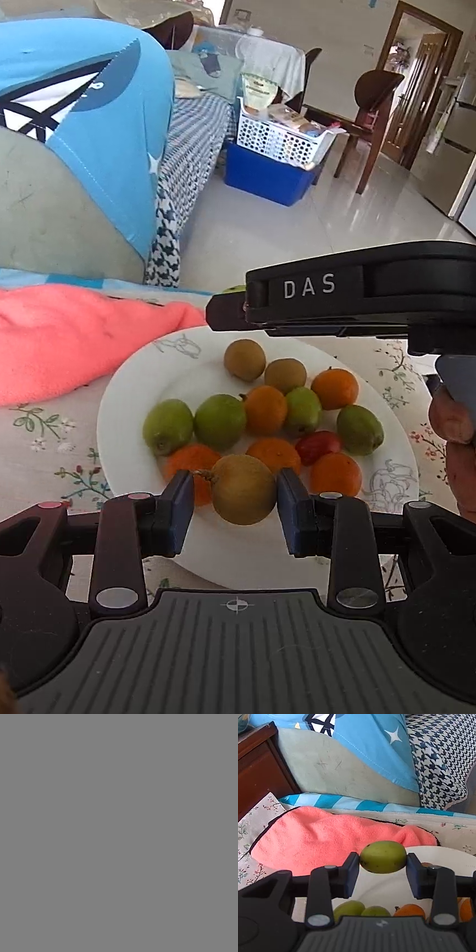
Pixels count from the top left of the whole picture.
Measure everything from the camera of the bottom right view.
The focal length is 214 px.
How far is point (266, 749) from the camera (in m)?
0.43
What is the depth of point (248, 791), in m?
0.41
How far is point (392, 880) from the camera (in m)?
0.22
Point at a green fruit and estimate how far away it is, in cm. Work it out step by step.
Location: (383, 857)
Edge pixels: (383, 840), (383, 873)
Size in pixels = 873 - 840 = 33 px
Actual size ≈ 2.2 cm
Distance from the camera = focal length * actual size / size in pixels = 214 * 2.2 / 33 = 14.3 cm
